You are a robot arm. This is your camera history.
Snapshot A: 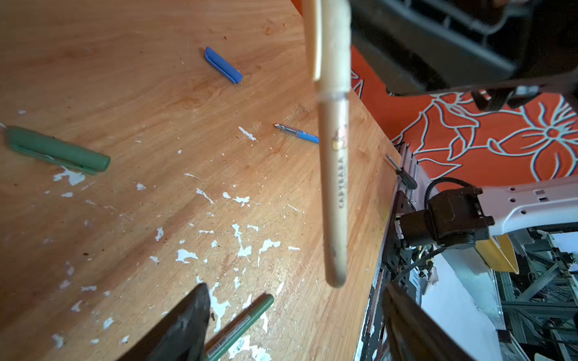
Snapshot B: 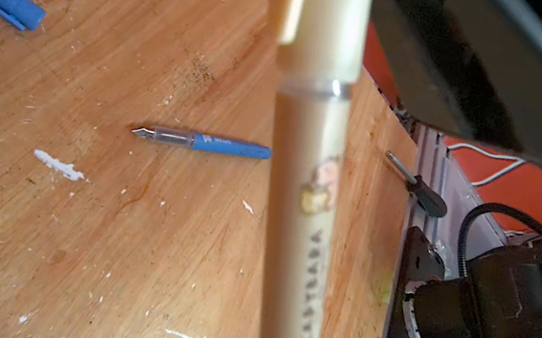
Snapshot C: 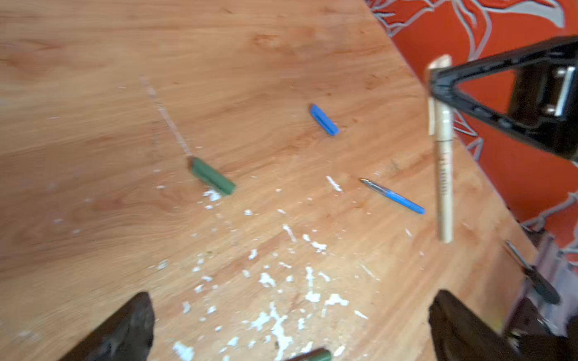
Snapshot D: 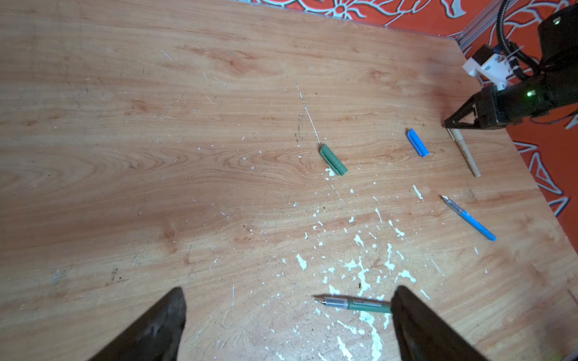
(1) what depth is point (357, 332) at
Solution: 283 millimetres
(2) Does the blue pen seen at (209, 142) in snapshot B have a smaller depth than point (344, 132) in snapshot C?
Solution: yep
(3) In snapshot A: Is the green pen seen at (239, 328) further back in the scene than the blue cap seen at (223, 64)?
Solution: nope
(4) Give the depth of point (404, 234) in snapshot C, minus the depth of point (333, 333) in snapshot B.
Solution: 67 millimetres
